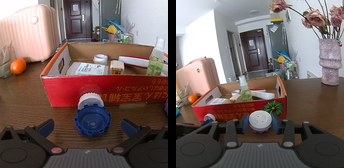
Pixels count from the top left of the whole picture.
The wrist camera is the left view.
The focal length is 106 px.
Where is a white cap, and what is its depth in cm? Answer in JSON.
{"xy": [91, 99], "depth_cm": 16.4}
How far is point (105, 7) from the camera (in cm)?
205.4
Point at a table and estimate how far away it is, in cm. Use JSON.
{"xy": [25, 98], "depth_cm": 22.5}
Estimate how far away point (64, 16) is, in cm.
351.9
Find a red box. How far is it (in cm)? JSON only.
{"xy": [117, 87], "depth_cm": 16.4}
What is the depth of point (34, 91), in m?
0.24
